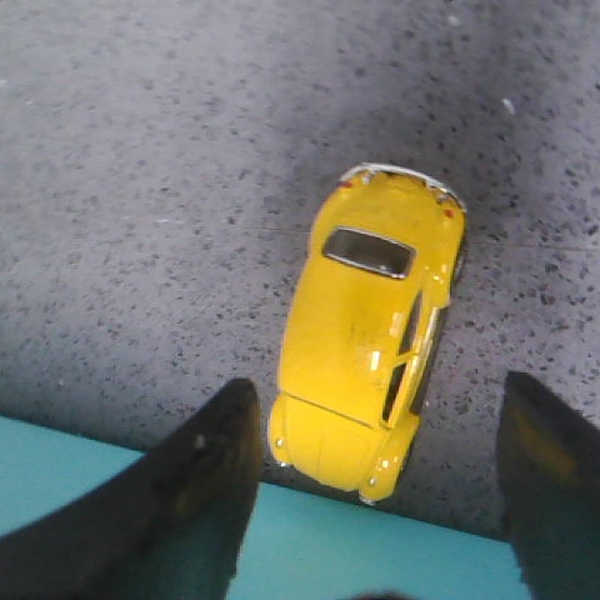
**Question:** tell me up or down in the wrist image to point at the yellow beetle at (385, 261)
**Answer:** up

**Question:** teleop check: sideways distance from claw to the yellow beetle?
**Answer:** right by 0.005 meters

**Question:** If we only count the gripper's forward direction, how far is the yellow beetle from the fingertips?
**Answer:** 0.065 meters

